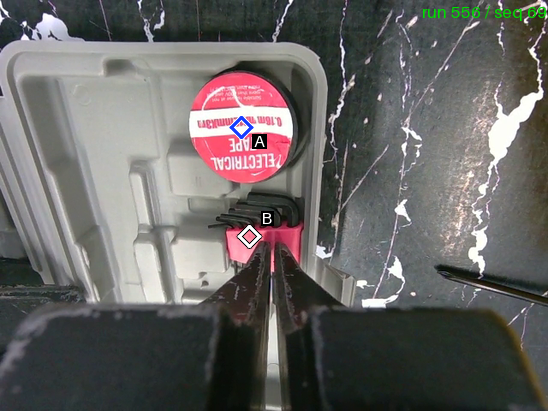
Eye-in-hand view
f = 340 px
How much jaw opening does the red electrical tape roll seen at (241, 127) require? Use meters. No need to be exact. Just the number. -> 0.04
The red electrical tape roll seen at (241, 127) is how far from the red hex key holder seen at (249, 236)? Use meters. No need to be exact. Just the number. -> 0.05
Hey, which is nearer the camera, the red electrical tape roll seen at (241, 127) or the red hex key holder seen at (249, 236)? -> red electrical tape roll
